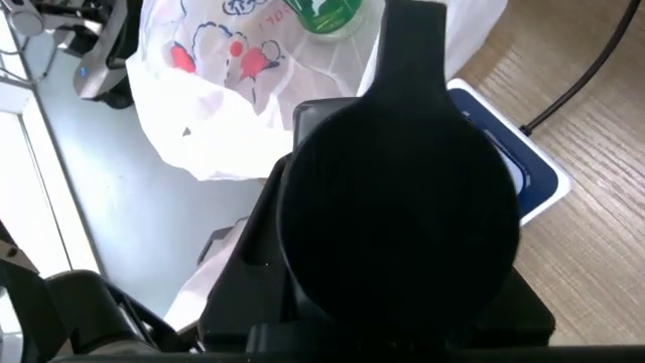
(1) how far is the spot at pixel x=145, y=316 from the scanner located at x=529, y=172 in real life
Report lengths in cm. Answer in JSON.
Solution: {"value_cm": 79.7}
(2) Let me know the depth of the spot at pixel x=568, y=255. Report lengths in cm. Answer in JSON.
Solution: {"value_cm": 21.2}
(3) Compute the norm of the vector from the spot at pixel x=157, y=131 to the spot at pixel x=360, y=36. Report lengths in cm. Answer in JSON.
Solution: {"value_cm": 20.2}
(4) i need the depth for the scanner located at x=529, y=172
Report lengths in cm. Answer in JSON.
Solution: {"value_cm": 18.1}
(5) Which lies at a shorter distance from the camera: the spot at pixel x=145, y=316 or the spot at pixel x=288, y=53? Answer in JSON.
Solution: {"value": "spot at pixel x=288, y=53"}
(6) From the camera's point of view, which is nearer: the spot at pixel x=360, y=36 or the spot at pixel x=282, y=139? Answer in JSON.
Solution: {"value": "spot at pixel x=282, y=139"}
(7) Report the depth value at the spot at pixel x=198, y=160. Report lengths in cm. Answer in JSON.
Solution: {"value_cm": 26.0}
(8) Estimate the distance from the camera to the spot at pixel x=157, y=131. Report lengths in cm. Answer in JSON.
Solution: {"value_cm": 25.9}
